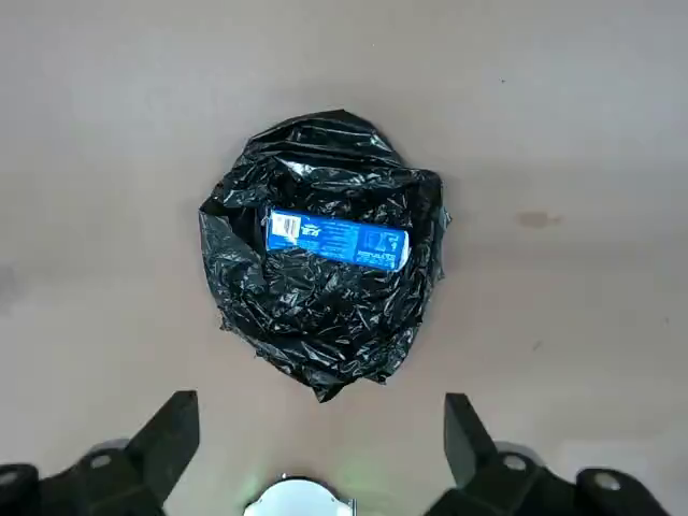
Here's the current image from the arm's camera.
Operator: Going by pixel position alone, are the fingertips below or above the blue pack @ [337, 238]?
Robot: below
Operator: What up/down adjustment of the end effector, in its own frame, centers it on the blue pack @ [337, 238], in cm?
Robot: up: 3.5 cm
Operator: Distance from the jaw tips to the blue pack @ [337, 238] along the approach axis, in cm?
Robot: ~38.4 cm
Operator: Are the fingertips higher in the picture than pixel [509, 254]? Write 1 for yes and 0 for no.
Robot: 0
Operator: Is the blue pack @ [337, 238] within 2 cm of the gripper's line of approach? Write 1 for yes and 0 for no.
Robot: 0
